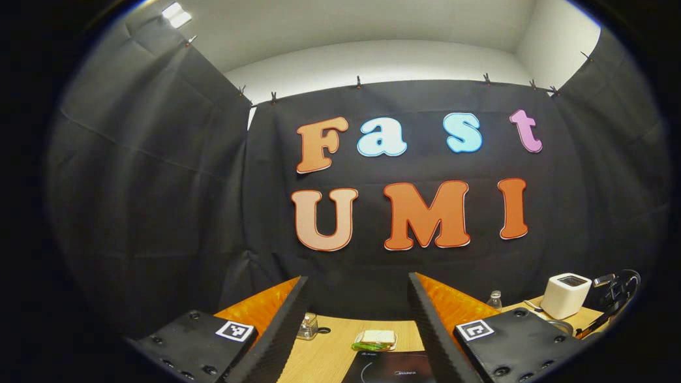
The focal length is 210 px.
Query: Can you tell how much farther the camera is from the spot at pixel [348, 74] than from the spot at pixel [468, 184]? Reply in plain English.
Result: Estimated 1117 mm.
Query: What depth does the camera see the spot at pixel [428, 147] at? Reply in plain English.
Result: Roughly 843 mm from the viewpoint.
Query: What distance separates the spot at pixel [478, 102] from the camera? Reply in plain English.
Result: Maybe 808 mm.
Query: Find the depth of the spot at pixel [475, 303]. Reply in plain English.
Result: Roughly 87 mm.
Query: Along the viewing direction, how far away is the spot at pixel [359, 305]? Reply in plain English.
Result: That's 808 mm.
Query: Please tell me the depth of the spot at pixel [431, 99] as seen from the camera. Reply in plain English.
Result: It's roughly 889 mm from the lens.
